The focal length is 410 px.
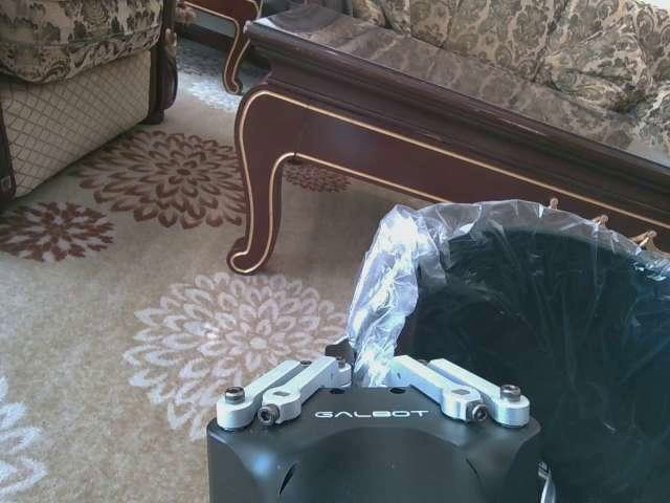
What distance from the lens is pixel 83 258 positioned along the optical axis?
819 millimetres

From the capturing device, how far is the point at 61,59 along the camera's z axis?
75.9 cm

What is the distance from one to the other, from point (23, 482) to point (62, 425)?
0.247ft

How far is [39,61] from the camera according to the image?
72.6 cm

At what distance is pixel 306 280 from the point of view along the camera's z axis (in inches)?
38.36

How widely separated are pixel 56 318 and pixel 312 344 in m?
0.451

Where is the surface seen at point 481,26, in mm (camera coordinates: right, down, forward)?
(739, -1179, 2085)

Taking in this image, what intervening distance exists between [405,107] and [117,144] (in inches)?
36.56

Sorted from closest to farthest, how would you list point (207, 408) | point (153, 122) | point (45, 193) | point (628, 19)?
point (207, 408)
point (45, 193)
point (153, 122)
point (628, 19)

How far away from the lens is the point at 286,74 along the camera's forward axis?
0.685 m

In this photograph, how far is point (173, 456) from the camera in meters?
0.573

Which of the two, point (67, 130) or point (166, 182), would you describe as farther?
point (166, 182)

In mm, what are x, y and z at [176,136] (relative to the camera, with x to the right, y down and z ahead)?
(-534, -405, 1374)

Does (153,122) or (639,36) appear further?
(639,36)

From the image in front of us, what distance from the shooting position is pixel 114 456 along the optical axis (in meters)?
0.551

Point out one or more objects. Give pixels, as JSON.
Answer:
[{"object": "crinkly clear plastic liner", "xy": [393, 272]}]

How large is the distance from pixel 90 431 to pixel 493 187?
76.4 cm

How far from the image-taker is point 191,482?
55.3cm
